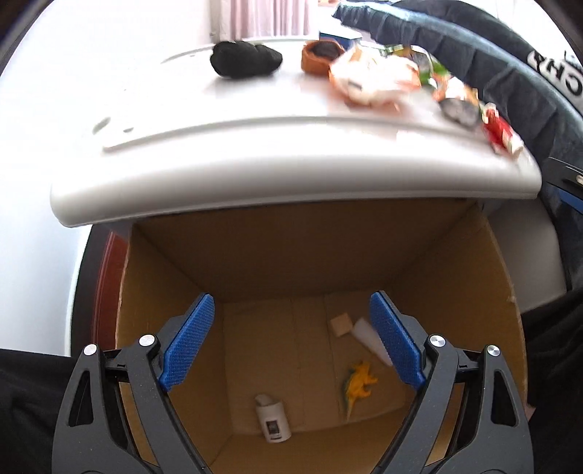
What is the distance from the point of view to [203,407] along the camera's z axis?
0.736 ft

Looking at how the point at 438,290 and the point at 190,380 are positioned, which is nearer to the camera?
the point at 190,380

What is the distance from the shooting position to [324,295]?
0.432 m

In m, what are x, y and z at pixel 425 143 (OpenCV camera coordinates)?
(0.112, -0.080, 0.155)

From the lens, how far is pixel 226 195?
13.0 centimetres

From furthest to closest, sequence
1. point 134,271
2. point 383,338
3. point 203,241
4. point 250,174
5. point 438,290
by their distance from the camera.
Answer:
point 438,290 > point 203,241 > point 134,271 > point 250,174 > point 383,338

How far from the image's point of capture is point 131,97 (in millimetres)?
212

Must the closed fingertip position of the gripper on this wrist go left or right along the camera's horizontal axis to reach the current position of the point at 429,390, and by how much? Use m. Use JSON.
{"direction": "right", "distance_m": 0.040}

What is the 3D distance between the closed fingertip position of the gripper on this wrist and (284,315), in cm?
30.8

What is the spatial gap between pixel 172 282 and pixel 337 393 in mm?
349

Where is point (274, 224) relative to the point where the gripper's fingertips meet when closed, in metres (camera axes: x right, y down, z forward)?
(-0.015, -0.047, 0.059)

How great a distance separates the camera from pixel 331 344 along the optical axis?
39.1 centimetres

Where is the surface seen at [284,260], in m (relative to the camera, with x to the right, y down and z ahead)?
(-0.011, 0.026, 0.259)

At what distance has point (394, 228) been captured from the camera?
0.720 ft

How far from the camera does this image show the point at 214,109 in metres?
0.172

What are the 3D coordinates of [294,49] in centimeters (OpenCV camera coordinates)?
(0.2, -33.9, 29.6)

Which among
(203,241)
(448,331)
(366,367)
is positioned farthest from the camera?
(366,367)

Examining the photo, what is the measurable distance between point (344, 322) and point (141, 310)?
0.336 meters

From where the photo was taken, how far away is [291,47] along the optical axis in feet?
0.994

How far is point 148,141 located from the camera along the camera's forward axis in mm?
151

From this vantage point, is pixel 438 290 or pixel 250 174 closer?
pixel 250 174

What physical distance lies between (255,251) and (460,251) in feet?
0.818

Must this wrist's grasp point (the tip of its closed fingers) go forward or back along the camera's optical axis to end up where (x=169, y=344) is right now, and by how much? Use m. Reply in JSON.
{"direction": "back", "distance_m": 0.063}

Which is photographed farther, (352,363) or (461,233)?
(352,363)

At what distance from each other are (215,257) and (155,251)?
67 mm

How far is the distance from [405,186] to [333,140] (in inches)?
2.33

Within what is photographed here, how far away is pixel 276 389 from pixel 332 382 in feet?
0.348
